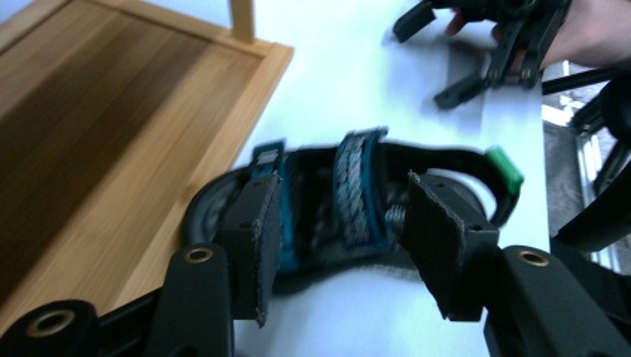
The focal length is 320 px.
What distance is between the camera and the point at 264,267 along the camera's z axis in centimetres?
7.8

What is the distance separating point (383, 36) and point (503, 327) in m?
0.317

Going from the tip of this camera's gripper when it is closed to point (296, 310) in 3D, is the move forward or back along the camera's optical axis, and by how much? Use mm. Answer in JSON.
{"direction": "forward", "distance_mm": 81}

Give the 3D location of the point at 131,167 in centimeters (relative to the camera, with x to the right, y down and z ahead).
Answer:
(-12.6, -0.8, 22.1)

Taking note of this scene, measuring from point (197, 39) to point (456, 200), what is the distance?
28.0 cm

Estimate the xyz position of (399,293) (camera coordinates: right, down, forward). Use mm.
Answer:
(54, 74, 208)

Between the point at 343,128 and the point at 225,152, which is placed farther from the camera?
the point at 343,128

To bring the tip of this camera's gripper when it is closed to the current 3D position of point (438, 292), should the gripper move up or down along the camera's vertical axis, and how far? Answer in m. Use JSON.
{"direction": "down", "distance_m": 0.022}

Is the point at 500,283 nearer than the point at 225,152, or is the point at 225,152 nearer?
the point at 500,283

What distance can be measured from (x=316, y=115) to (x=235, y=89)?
0.228 feet

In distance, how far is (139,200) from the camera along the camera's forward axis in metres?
0.210

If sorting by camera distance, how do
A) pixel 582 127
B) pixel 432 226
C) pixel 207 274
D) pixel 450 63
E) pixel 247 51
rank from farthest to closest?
pixel 582 127
pixel 450 63
pixel 247 51
pixel 432 226
pixel 207 274

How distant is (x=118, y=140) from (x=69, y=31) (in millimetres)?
127

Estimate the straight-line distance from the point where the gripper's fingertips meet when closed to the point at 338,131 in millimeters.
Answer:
158

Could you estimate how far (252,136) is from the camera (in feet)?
0.820

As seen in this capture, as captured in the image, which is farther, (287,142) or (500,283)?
(287,142)

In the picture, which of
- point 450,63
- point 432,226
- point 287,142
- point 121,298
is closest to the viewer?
point 432,226

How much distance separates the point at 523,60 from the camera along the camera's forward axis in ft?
0.817

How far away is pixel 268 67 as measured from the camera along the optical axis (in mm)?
281

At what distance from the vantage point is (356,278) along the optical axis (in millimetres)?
209

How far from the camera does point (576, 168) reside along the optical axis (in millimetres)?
1186

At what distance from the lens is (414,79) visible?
0.305 metres

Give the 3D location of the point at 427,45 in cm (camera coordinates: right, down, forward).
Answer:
(11.5, -13.8, 33.1)

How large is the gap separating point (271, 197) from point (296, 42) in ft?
0.836

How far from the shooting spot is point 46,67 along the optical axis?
253 mm

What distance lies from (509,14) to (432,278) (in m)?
0.261

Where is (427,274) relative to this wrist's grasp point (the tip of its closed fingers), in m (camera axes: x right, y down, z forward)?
(0.021, 0.019, -0.025)
